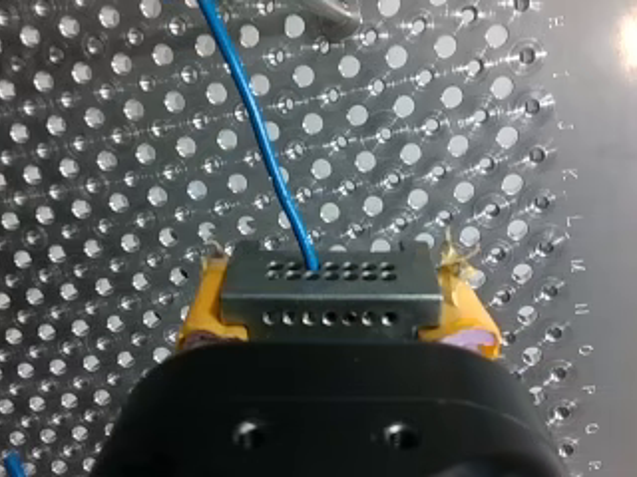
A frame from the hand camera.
What distance is the spot at pixel (100, 297) from the camera at, in mm? Answer in a sentence. Answer: The distance between the lens and the spot at pixel (100, 297) is 305 mm.
How far from the camera would you say the table at pixel (58, 150) is, in mm? Answer in a sentence. Answer: As far as I can tell, the table at pixel (58, 150) is 288 mm from the camera.
For this image, determine the depth of the spot at pixel (229, 34). (in mm) Answer in a sentence. Answer: The depth of the spot at pixel (229, 34) is 260 mm.
The spot at pixel (339, 120) is how far from the camera, in mm? Answer in a sentence. Answer: The depth of the spot at pixel (339, 120) is 261 mm.
depth from camera for the spot at pixel (596, 348)
(in mm) Answer in a sentence. Answer: From where the picture was taken, the spot at pixel (596, 348) is about 267 mm away.
